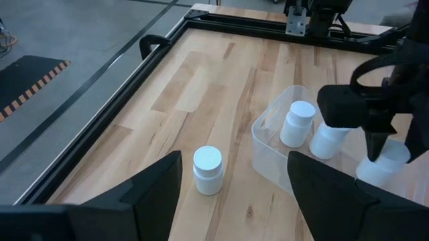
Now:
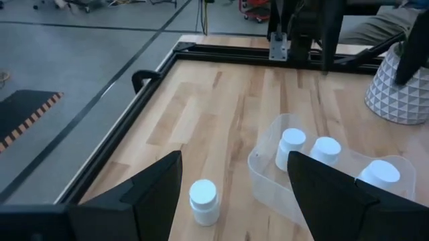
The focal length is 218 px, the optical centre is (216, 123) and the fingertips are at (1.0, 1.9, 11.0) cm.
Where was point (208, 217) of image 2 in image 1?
[211, 186]
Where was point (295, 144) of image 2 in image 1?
[303, 117]
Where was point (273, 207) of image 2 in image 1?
[278, 184]
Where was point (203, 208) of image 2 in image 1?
[207, 175]
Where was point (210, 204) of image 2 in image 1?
[215, 171]
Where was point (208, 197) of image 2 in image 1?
[212, 164]
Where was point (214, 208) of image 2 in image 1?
[218, 176]
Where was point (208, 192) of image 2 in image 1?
[212, 159]
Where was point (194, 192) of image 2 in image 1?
[199, 158]
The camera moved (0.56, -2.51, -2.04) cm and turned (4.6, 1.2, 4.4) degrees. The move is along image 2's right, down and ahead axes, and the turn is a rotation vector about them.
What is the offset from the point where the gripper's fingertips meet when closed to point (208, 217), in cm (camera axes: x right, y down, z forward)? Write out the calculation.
Same point in image 1: (211, 186)
Lens distortion: small, but the point shifts too little to triangulate reliably
Depth ≈ 31.4 cm
Right of the camera ≈ -1.1 cm
Down from the camera ≈ 13.7 cm
From the fingertips = (right, down, depth) − fingertips = (-1.1, 13.7, 31.4) − (1.0, 1.9, 11.0) = (-2.1, 11.8, 20.4) cm
Between the fingers? no
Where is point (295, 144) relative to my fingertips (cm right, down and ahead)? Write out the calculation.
Same point in image 1: (303, 117)
Lens distortion: small
With the camera's turn undone = (303, 117) rotated by (-4.6, -1.2, -4.4) degrees = (298, 128)
Parallax in y = 128 − 144 = -16 px
Pixels from centre = 128 − 123 = 5 px
Depth = (focal length × move down − pixels from centre × move ahead) / parallax = (218 × (-2.51) − 5 × (-2.04)) / (-16) = (-547.18 − (-10.2)) / (-16) = -536.98 / (-16) = 33.6 cm
Right of the camera ≈ 12.2 cm
Down from the camera ≈ 3.4 cm
From the fingertips = (right, down, depth) − fingertips = (12.2, 3.4, 33.6) − (1.0, 1.9, 11.0) = (11.2, 1.5, 22.6) cm
Between the fingers? no
